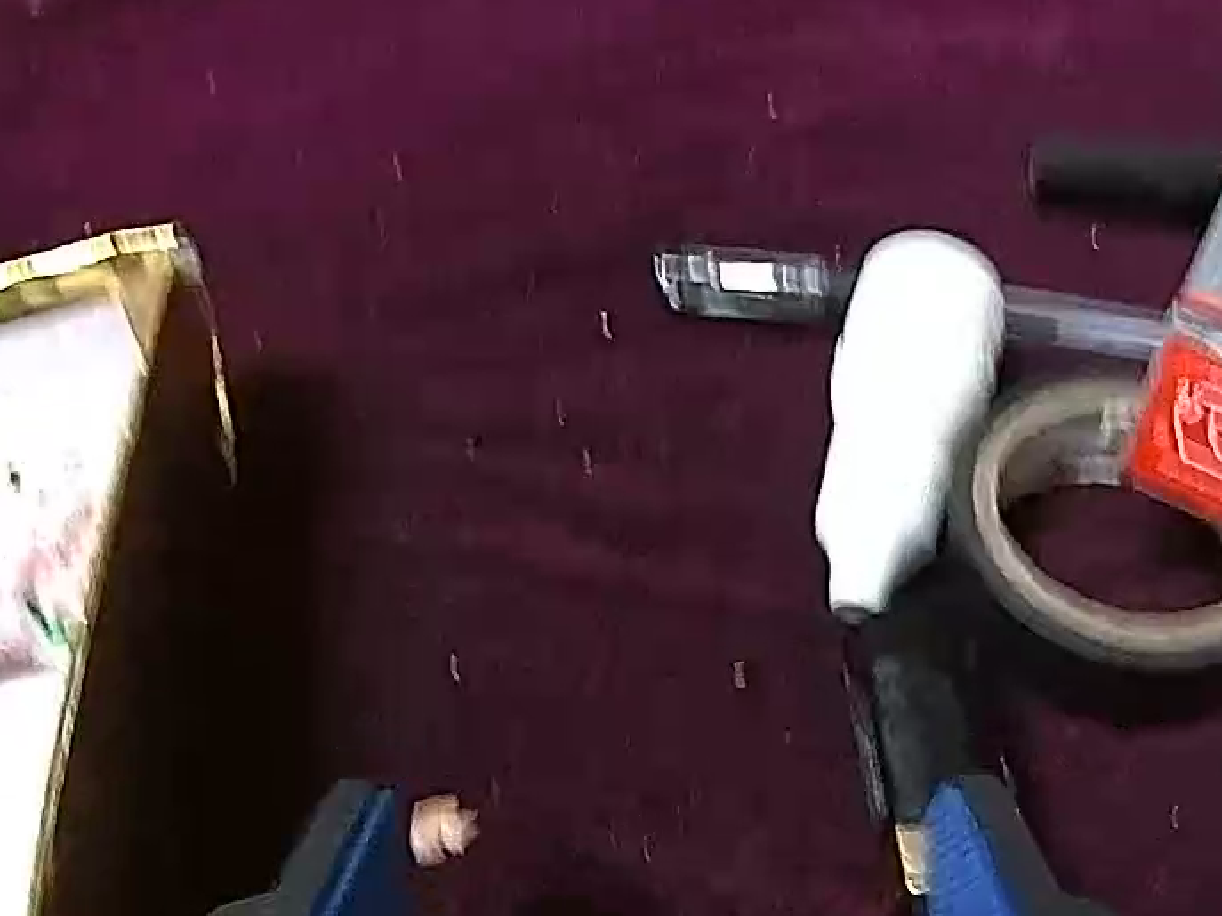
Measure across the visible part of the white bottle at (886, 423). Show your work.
Actual size ≈ 2.1 cm
Endpoints: (833, 416), (967, 435)
Size in pixels = √((967 − 833)² + (435 − 416)²) = 135 px
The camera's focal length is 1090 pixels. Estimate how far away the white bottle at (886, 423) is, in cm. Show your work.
Depth = focal length × actual size ÷ size in pixels = 1090 × 2.1 ÷ 135 = 17.0 cm
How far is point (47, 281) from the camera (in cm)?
18.0
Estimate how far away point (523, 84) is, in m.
0.28
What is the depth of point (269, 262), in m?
0.24
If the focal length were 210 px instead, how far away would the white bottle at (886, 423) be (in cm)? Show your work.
Depth = focal length × actual size ÷ size in pixels = 210 × 2.1 ÷ 135 = 3.3 cm
